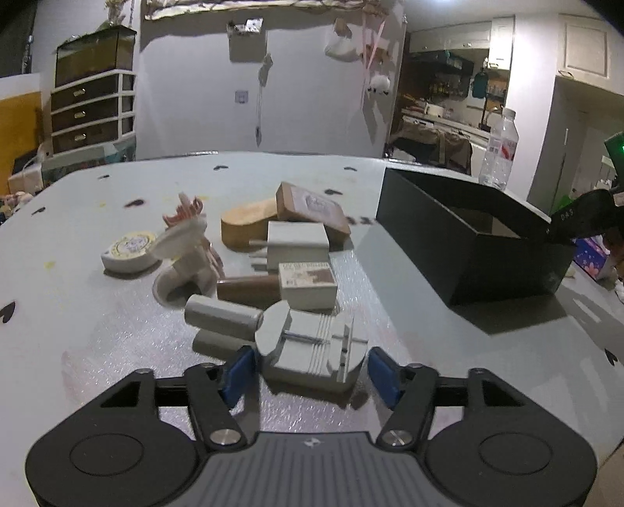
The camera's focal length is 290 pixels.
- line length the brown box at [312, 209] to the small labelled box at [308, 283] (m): 0.107
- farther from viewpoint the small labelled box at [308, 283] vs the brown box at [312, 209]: brown box
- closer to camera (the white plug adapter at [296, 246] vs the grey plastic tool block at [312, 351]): grey plastic tool block
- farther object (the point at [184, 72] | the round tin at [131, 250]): point at [184, 72]
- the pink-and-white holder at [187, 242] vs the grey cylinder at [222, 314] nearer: grey cylinder
